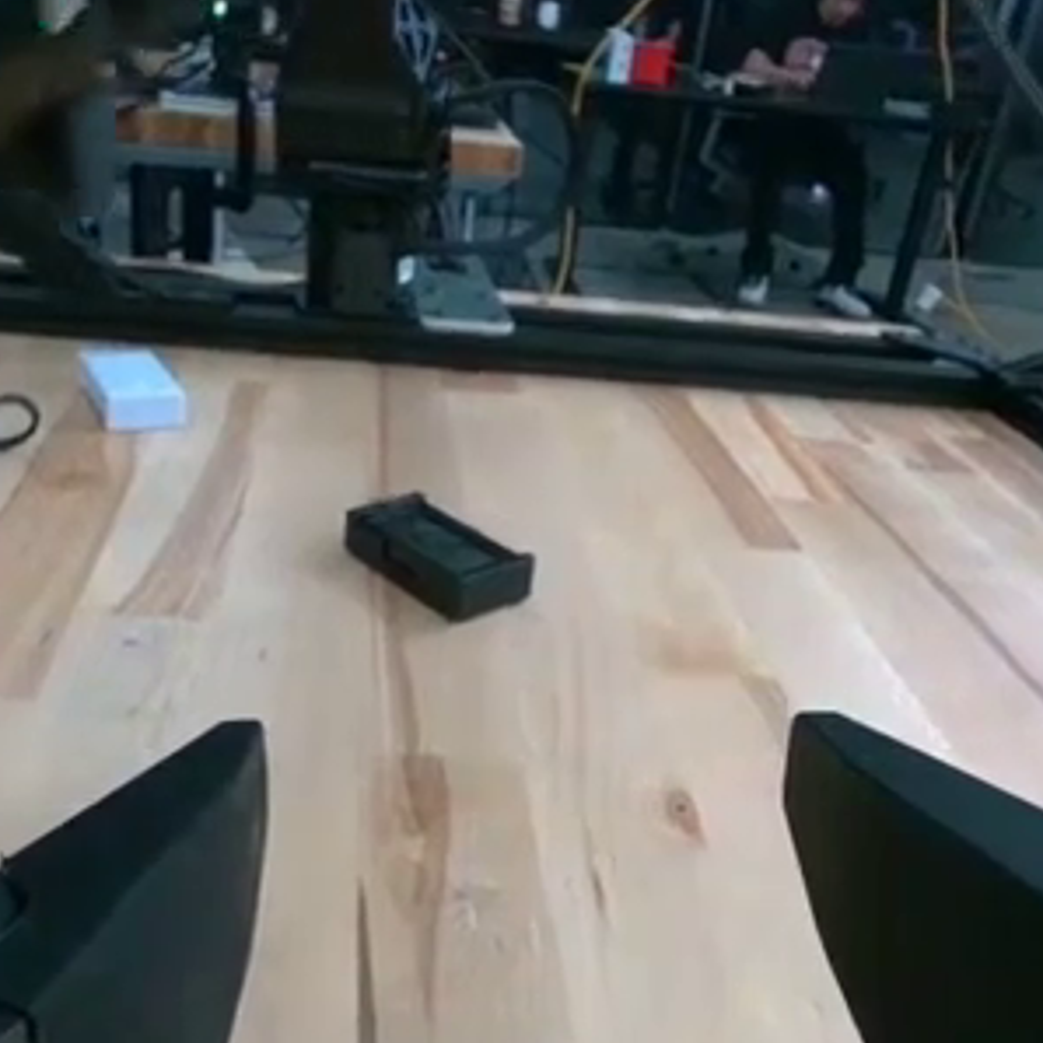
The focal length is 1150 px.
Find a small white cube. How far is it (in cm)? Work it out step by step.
Position in the image: (138, 390)
Edge pixels: (89, 390), (183, 390)
Apparent span = 183 - 89 = 94 px
Physical span ~ 4.0 cm
Depth = focal length * physical span / apparent span = 1150 * 4.0 / 94 = 48.9 cm
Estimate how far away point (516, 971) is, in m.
0.244
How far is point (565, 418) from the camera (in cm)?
55.7
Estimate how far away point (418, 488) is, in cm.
46.5
